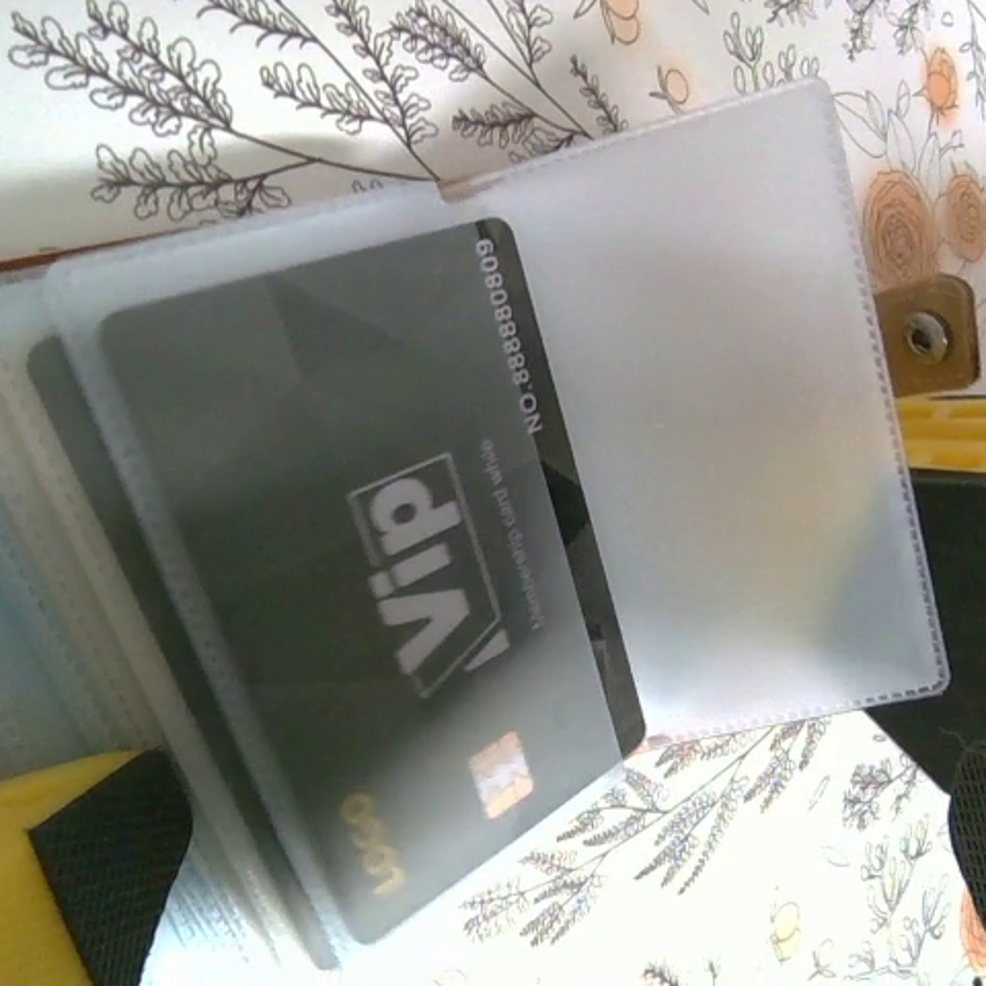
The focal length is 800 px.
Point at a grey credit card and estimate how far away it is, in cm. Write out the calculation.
Position in the image: (346, 415)
Opposite edges: (301, 267), (464, 874)
Size in the image = sqrt((464 - 301)^2 + (874 - 267)^2) = 629 px
Physical size ≈ 8.2 cm
Depth = focal length * physical size / size in the image = 800 * 8.2 / 629 = 10.4 cm
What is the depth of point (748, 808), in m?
0.175
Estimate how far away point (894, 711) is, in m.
0.135
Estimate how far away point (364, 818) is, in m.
0.100
